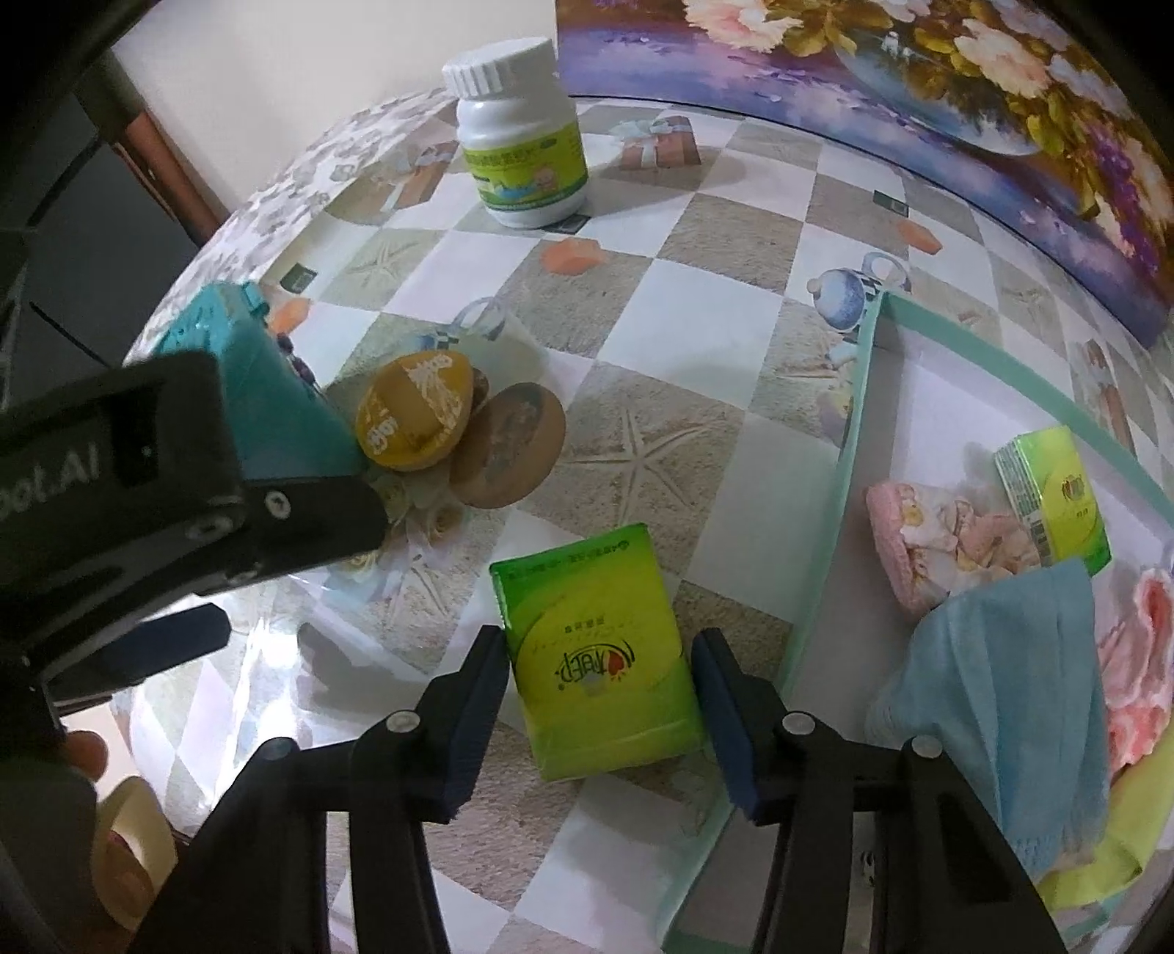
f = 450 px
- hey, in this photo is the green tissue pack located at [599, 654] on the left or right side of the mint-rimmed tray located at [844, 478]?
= left
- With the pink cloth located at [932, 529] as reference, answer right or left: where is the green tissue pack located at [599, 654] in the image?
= left
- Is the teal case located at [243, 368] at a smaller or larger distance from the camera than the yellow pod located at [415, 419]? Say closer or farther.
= closer
